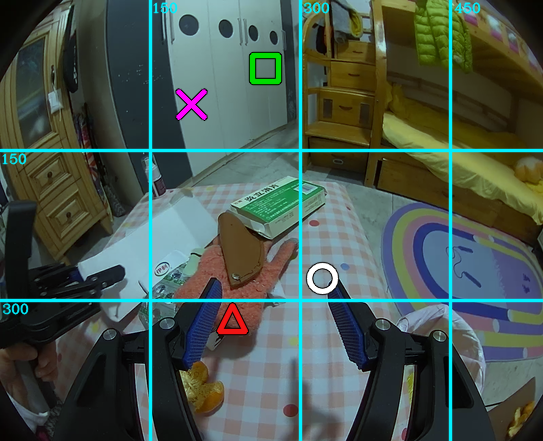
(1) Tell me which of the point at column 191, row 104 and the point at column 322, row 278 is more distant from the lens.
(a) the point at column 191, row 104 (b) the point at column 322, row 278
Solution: (a) the point at column 191, row 104
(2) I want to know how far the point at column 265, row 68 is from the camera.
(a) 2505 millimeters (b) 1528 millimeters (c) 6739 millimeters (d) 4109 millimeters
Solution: (b) 1528 millimeters
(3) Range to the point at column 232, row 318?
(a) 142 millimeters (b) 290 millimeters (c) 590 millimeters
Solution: (a) 142 millimeters
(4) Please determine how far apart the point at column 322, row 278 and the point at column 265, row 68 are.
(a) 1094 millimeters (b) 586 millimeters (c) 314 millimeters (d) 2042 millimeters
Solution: (d) 2042 millimeters
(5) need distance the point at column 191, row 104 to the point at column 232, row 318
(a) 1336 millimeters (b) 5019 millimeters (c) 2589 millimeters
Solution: (a) 1336 millimeters
